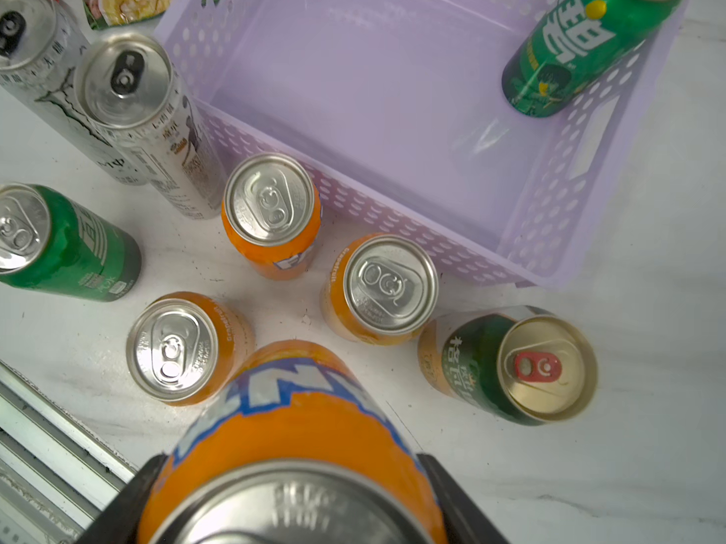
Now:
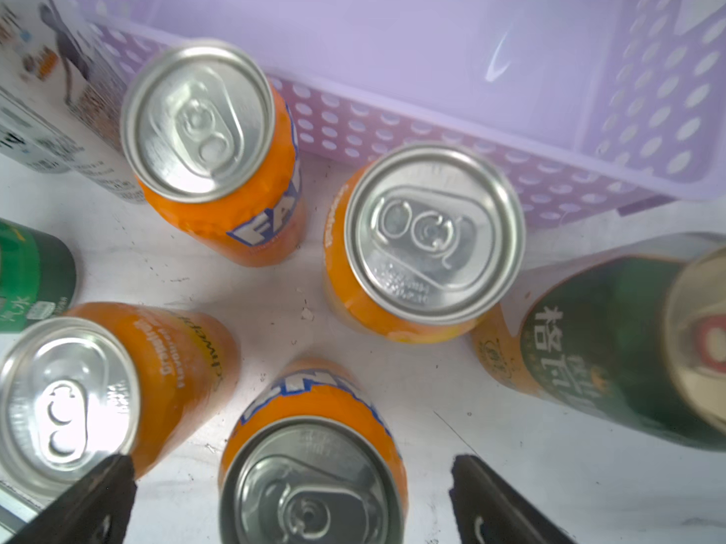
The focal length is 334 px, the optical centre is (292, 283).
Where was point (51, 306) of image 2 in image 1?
[124, 285]
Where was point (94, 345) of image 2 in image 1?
[192, 317]
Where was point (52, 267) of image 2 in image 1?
[130, 257]
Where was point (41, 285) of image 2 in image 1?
[123, 270]
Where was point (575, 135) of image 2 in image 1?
[507, 223]
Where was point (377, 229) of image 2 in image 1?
[361, 277]
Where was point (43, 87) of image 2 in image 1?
[174, 157]
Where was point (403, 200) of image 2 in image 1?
[377, 265]
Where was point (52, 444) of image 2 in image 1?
[163, 370]
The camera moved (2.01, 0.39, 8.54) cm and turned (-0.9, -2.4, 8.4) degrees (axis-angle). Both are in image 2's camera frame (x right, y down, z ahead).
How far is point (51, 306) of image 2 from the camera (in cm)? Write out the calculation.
In image 1: (124, 285)
Lens distortion: small
Corrected for the turn = (124, 285) rotated by (0.9, 2.4, -8.4) degrees = (143, 303)
Disparity in x = 143 - 51 = 92 px
Pixels from centre = 143 - 292 = -149 px
Depth = (focal length × move right - pixels from centre × move ahead) / disparity = (334 × 2.01 - (-149) × 8.54) / 92 = (671.34 - (-1272.46)) / 92 = 1943.8 / 92 = 21.1 cm
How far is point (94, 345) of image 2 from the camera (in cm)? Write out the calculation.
In image 1: (192, 317)
Lens distortion: small
Corrected for the turn = (192, 317) rotated by (0.9, 2.4, -8.4) degrees = (213, 324)
Disparity in x = 213 - 94 = 119 px
Pixels from centre = 213 - 292 = -79 px
Depth = (focal length × move right - pixels from centre × move ahead) / disparity = (334 × 2.01 - (-79) × 8.54) / 119 = (671.34 - (-674.66)) / 119 = 1346 / 119 = 11.3 cm
